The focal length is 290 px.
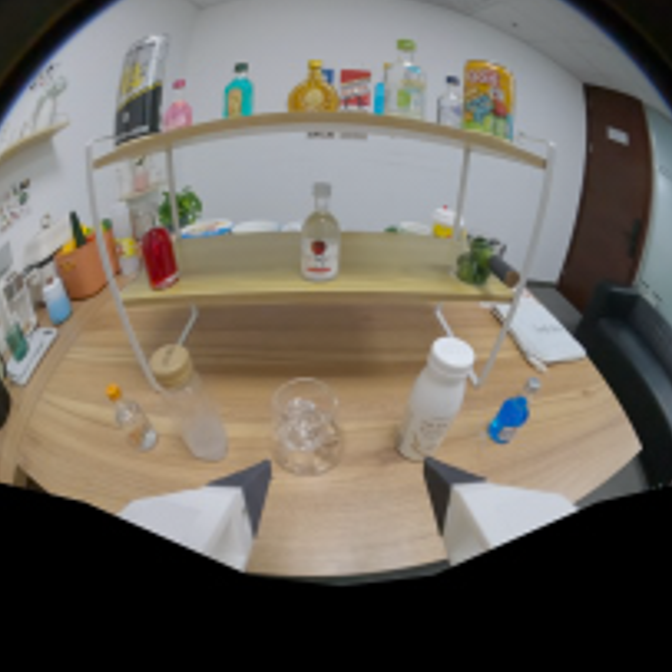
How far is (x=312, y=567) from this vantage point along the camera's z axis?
8.07 inches

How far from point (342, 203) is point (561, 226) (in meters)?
2.205

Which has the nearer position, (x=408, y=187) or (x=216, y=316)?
(x=216, y=316)

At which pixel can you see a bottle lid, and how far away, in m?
(177,365), 0.210 m

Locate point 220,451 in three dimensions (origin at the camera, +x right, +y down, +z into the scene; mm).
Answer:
(-129, 130, 287)

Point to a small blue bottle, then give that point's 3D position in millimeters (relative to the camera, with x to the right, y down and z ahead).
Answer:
(508, 418), at (208, 103, 296)

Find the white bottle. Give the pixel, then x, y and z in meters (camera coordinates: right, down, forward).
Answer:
[435,398], at (0.087, 0.056, 0.240)

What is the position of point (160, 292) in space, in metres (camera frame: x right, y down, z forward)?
(-0.195, -0.046, 0.277)

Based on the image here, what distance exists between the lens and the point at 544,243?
2176 mm

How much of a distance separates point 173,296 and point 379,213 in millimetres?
2009

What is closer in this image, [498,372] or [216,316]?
[498,372]

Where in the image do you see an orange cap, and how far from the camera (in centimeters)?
[114,392], 23.7 centimeters

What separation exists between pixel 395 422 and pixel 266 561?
229 millimetres

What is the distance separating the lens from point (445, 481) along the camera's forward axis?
0.098 m

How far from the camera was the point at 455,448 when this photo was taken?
316mm

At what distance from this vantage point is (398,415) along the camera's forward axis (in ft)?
1.179

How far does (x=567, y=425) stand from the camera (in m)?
0.323

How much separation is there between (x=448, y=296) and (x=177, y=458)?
0.366m

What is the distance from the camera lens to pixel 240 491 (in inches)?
3.61

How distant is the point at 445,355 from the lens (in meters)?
0.224

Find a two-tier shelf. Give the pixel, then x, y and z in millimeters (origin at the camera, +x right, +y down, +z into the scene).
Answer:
(319, 286), at (-17, -50, 289)

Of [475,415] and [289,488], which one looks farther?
[475,415]

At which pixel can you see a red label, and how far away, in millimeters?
(319,236), 264 millimeters
